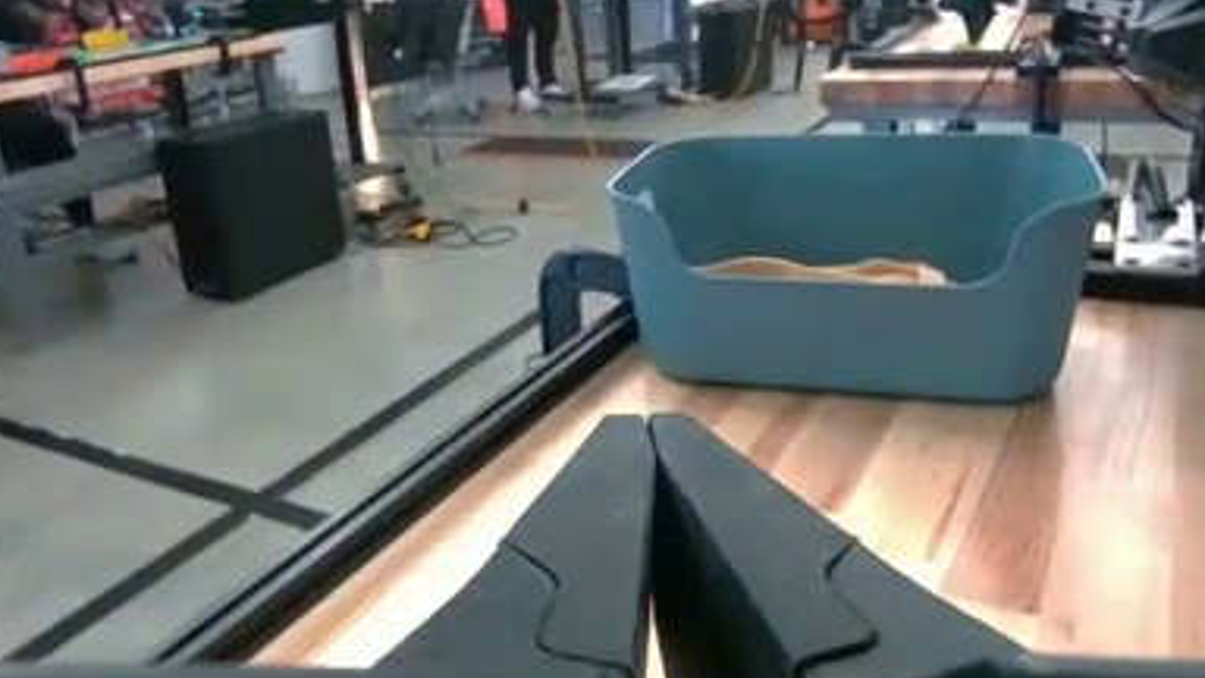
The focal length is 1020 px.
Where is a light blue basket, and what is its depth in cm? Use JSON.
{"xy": [971, 202], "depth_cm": 67.2}
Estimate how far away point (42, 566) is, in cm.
210.2
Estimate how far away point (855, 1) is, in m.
5.22
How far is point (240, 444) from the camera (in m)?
2.58
